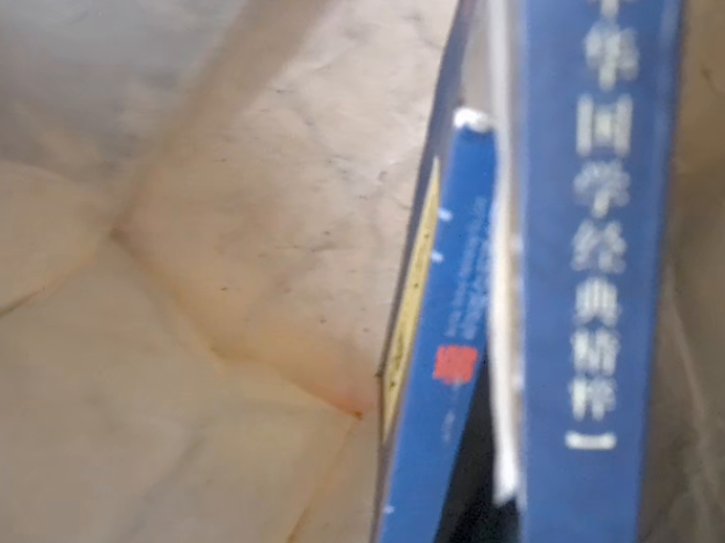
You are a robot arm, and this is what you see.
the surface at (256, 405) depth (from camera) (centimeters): 24
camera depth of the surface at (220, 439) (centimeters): 23
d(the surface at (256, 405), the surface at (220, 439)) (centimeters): 2
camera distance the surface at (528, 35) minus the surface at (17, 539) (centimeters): -14
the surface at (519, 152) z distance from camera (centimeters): 5
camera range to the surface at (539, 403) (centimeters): 5
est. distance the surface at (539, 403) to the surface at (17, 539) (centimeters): 17
